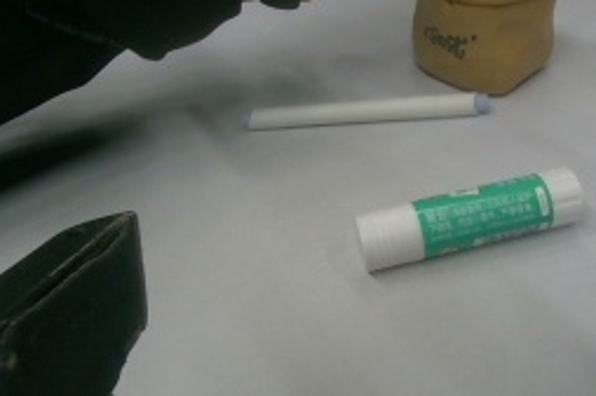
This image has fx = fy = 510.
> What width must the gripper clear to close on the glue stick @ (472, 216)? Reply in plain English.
The real-world width of the glue stick @ (472, 216) is close to 2.4 centimeters.
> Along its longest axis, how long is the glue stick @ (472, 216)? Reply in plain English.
The longest measurement of the glue stick @ (472, 216) is around 9.5 centimeters.
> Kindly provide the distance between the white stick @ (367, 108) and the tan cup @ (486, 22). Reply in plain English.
Straight-line distance, the white stick @ (367, 108) to the tan cup @ (486, 22): 8.0 centimeters.
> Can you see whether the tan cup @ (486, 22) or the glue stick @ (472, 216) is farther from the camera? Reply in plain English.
Between the tan cup @ (486, 22) and the glue stick @ (472, 216), the one lying at greater depth is the tan cup.
